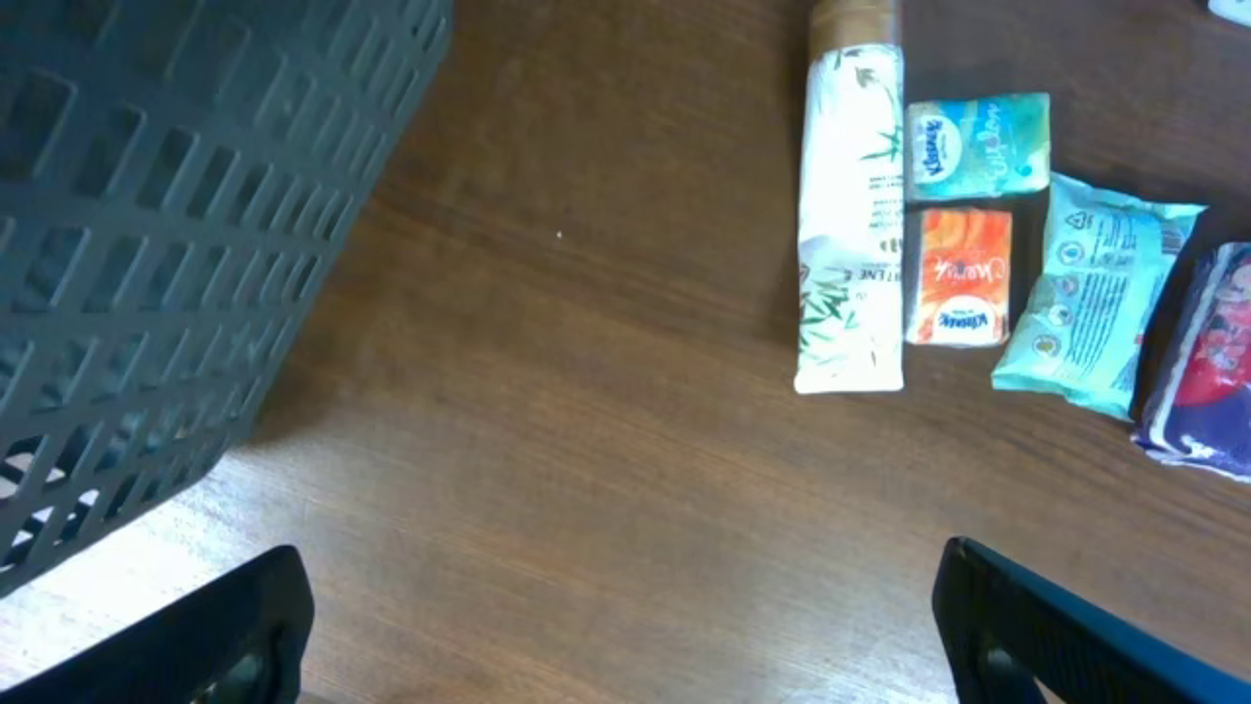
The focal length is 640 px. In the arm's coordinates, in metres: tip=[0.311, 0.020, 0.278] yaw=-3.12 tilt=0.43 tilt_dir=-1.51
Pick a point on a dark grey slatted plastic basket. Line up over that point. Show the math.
Dark grey slatted plastic basket: pixel (206, 116)
Where the gripper would land: (634, 396)
Gap right in the picture ≈ -0.136 m
Gap up in the picture ≈ 0.104 m
Picture right, in the arm's axes = (cos(yaw), sin(yaw)) = (cos(-3.12), sin(-3.12)) = (-1.000, -0.022)
Picture up, in the arm's axes = (-sin(yaw), cos(yaw)) = (0.022, -1.000)
Move = gap right · picture right + gap up · picture up = -0.136 · (-1.000, -0.022) + 0.104 · (0.022, -1.000) = (0.138, -0.101) m
Target = tip + move = (0.311, 0.020) + (0.138, -0.101) = (0.449, -0.081) m
Length of the move = √(0.138² + (-0.101)²) = 0.171 m
Lined up already (within 0.02 m)? 0.171 ≥ 0.02, so no
